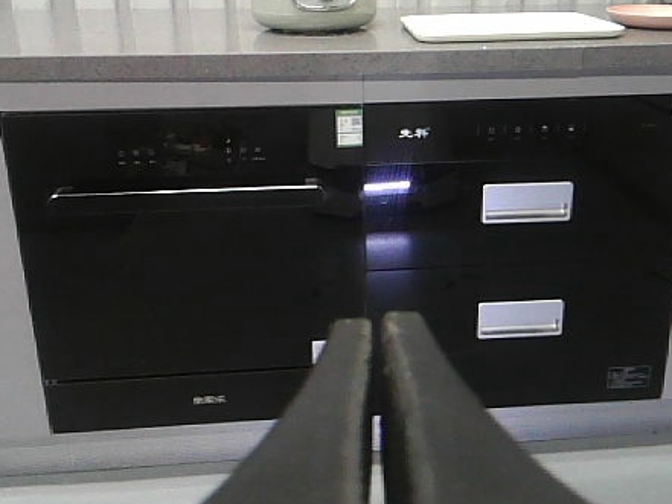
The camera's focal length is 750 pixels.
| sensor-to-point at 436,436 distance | 0.08 meters |
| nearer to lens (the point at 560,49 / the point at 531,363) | The point at 560,49 |
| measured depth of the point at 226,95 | 1.23 meters |
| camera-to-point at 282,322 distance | 1.41 meters |
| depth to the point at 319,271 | 1.37 meters |
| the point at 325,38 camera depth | 1.32 meters |
